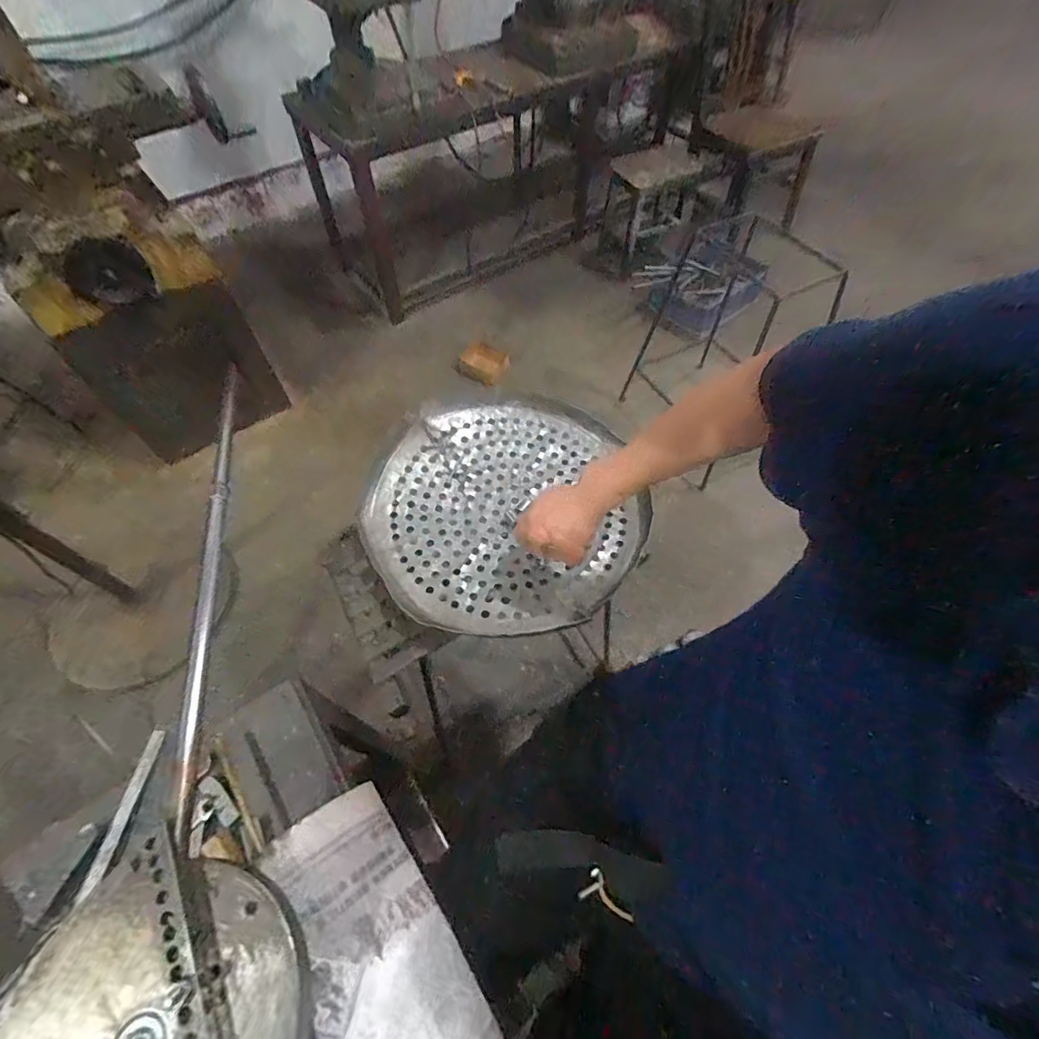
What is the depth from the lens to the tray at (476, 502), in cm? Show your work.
Edge pixels: (357, 519), (651, 519)
True size across the line of sight ≈ 41.4 cm
Size in pixels = 651 - 357 = 294 px
Focal length ≈ 490 px
Depth = focal length · true size / size in pixels = 490 · 41.4 / 294 = 69.0 cm
